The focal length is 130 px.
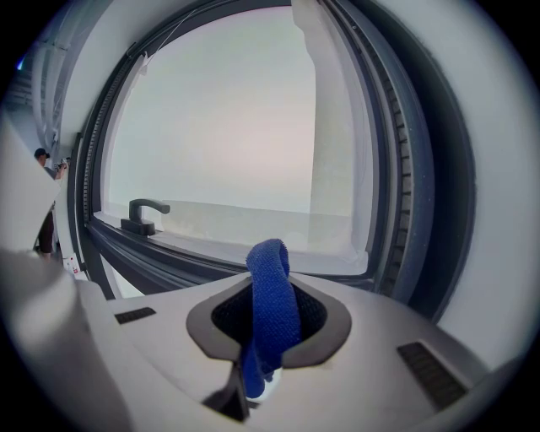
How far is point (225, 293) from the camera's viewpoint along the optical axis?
70 millimetres

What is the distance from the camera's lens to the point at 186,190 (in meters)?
0.181

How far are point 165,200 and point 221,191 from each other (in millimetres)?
123

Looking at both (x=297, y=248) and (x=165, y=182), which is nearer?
(x=297, y=248)

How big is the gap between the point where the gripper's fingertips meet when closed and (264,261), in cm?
3.0

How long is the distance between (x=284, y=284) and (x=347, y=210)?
11.8 centimetres

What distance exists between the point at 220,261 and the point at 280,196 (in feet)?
0.342

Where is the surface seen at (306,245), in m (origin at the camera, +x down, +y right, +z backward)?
(0.042, 0.045, -0.156)

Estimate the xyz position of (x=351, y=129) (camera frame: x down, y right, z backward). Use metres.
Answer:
(-0.102, 0.098, -0.125)

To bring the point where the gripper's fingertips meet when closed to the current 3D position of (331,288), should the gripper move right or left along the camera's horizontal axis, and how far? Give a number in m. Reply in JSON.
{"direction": "right", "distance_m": 0.046}

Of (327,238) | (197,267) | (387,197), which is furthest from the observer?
(327,238)

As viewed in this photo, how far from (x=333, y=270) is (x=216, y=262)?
0.123 meters

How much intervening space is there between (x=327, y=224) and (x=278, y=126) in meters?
0.141

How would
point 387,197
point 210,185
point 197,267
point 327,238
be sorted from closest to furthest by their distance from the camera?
point 387,197
point 197,267
point 327,238
point 210,185

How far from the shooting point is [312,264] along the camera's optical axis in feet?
0.406

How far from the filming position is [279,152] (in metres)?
0.152

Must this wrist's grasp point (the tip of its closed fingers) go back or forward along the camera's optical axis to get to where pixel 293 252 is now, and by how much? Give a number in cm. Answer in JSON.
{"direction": "forward", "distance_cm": 4.9}

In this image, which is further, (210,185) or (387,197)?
(210,185)

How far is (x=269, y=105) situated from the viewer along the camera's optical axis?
147mm

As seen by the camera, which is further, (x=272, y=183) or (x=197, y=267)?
(x=272, y=183)

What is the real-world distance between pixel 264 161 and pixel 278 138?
0.035m

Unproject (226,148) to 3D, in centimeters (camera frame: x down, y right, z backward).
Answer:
(-9.0, -6.4, -16.3)

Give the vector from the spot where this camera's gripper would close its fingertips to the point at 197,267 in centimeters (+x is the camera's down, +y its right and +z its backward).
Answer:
(0.8, -7.5, -1.5)

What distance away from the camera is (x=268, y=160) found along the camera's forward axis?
15.5 cm

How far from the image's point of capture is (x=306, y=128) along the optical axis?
5.62 inches

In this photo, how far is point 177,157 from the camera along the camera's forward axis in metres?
0.180

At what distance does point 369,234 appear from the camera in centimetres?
10.8
